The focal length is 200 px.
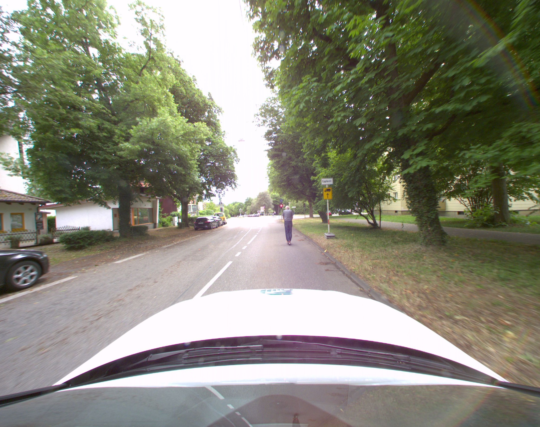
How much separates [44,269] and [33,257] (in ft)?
1.30

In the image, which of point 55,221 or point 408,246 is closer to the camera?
point 408,246

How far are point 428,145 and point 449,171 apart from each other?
1.97m

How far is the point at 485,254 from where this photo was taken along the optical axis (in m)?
5.00

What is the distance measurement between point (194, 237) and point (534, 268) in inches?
575

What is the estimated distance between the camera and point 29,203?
13683 millimetres

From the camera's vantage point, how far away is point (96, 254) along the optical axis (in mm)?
8693

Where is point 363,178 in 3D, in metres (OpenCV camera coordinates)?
(4.84, -1.80, 10.90)

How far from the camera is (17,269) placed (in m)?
4.46

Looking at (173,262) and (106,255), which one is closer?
(173,262)

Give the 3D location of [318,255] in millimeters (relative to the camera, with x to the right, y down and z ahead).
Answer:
(1630, 1524, 7305)

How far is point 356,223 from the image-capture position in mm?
17908

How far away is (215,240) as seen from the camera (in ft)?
39.3

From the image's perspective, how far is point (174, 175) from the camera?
1582cm

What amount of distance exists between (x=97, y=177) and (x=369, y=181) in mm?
15807

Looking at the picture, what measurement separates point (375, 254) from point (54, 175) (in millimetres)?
14179

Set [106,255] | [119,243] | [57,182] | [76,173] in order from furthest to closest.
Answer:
[76,173] > [119,243] > [57,182] > [106,255]

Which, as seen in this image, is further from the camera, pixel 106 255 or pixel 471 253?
pixel 106 255

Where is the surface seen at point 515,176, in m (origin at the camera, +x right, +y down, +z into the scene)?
(3.71, -0.55, 3.11)

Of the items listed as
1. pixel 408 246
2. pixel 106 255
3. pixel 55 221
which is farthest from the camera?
pixel 55 221

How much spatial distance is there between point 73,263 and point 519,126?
12006mm

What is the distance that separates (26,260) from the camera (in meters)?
4.69

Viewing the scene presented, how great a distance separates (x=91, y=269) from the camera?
6.04 m
